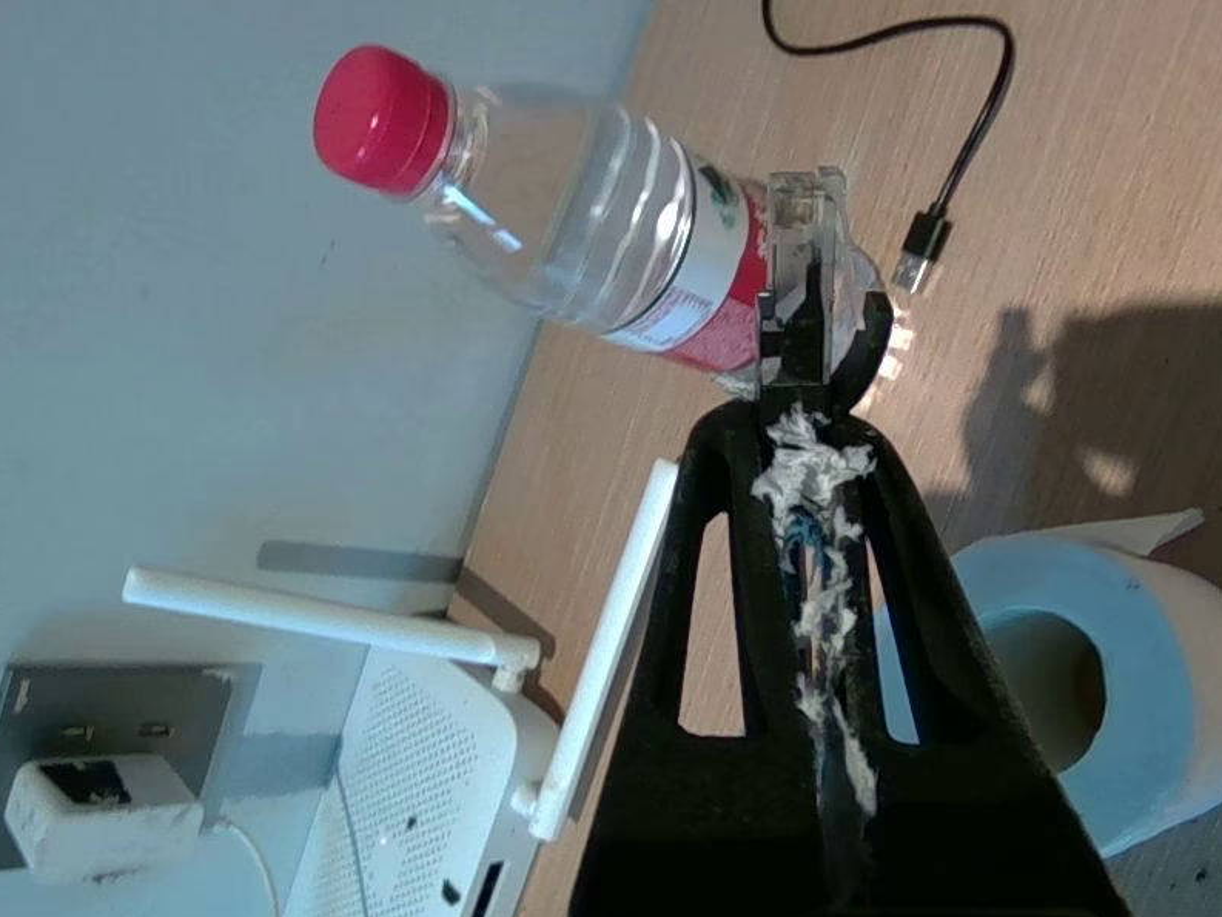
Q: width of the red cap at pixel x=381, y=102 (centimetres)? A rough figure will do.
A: ~3 cm
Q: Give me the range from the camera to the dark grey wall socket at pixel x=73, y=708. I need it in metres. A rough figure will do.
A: ~0.40 m
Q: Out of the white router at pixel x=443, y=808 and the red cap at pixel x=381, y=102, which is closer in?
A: the red cap
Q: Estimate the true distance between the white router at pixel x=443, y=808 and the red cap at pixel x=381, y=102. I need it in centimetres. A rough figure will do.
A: ~32 cm
